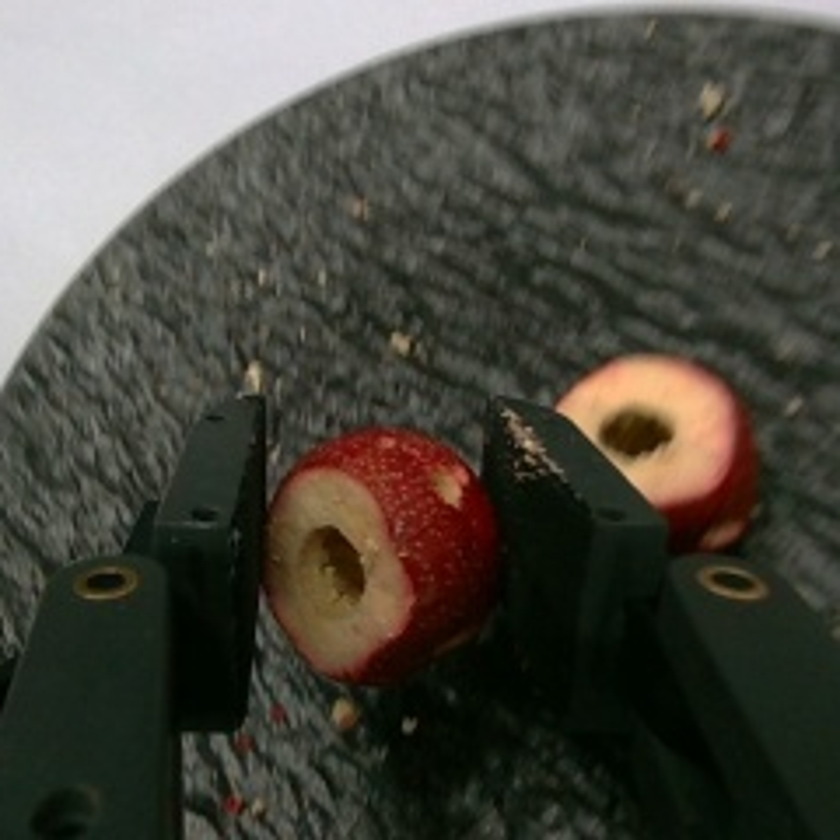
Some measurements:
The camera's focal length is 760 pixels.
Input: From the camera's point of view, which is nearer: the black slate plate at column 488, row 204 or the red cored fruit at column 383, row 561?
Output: the red cored fruit
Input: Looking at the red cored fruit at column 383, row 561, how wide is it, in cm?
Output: 3.0 cm
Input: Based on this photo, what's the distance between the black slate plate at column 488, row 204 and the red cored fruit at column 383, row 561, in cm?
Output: 10.2 cm
